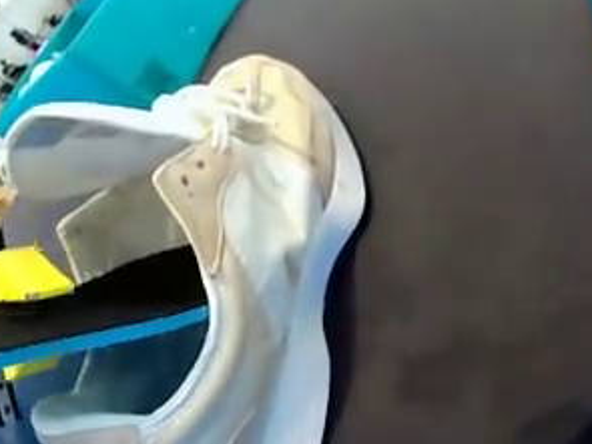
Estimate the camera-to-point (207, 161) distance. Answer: 17.0 centimeters
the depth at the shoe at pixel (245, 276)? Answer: 15.9 centimeters
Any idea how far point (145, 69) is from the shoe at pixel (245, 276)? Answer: 33.9 centimeters
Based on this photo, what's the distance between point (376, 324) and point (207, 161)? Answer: 11.1 centimeters
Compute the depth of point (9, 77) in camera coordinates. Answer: 573.6 centimeters
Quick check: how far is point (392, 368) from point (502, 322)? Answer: 5.7 centimeters
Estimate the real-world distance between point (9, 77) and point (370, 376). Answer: 778.4 centimeters
